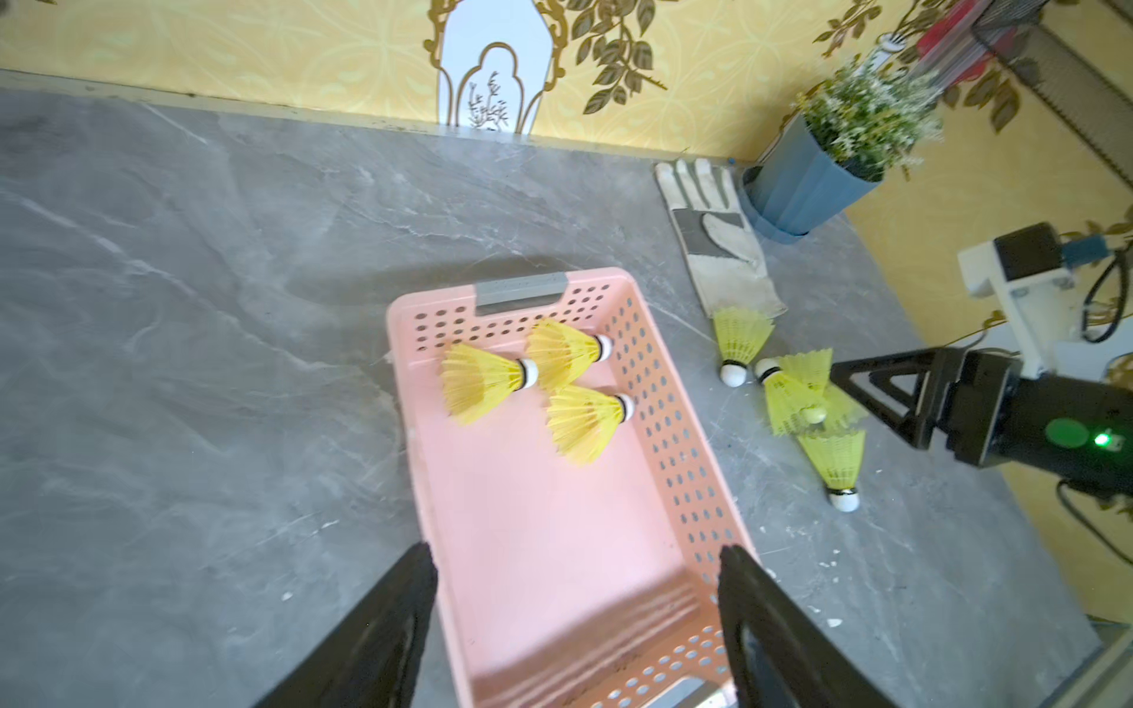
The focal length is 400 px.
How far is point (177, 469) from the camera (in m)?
0.267
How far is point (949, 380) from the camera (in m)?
0.238
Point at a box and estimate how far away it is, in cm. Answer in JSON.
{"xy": [674, 441], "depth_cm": 34.1}
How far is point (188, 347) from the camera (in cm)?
29.8
